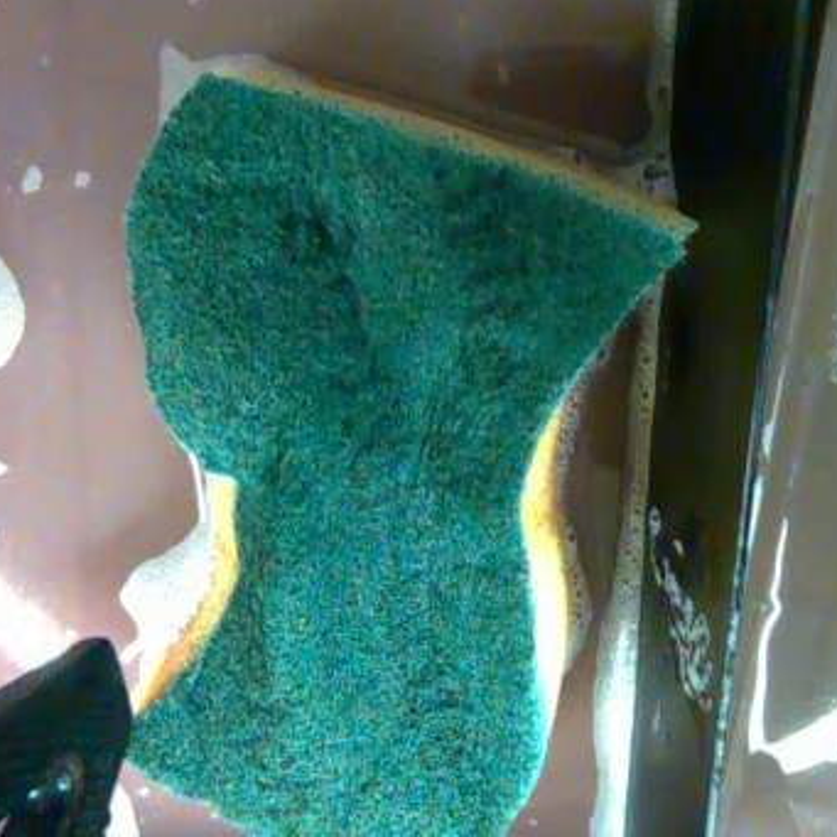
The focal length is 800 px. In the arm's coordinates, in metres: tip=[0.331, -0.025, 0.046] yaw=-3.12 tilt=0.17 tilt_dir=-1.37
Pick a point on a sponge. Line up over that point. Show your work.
Sponge: at (389, 447)
Where the gripper would land: (498, 599)
Offset right in the image: about -0.015 m
Offset up in the image: about 0.022 m
Image right, in the arm's axes = (cos(yaw), sin(yaw)) = (cos(-3.12), sin(-3.12)) = (-1.000, -0.022)
Image up, in the arm's axes = (-sin(yaw), cos(yaw)) = (0.022, -1.000)
Move = offset right * image right + offset up * image up = -0.015 * (-1.000, -0.022) + 0.022 * (0.022, -1.000) = (0.015, -0.022) m
Target = tip + move = (0.331, -0.025) + (0.015, -0.022) = (0.346, -0.047) m
Length of the move = sqrt(0.015^2 + (-0.022)^2) = 0.027 m
Lined up before moving (within 0.02 m)? 0.027 >= 0.02, so no
